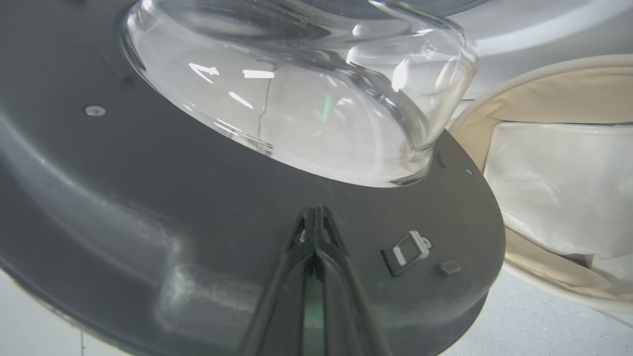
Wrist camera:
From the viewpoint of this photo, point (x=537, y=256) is 36.4 cm away.
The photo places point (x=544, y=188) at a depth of 38.5 cm.
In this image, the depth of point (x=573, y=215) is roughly 34.9 cm.
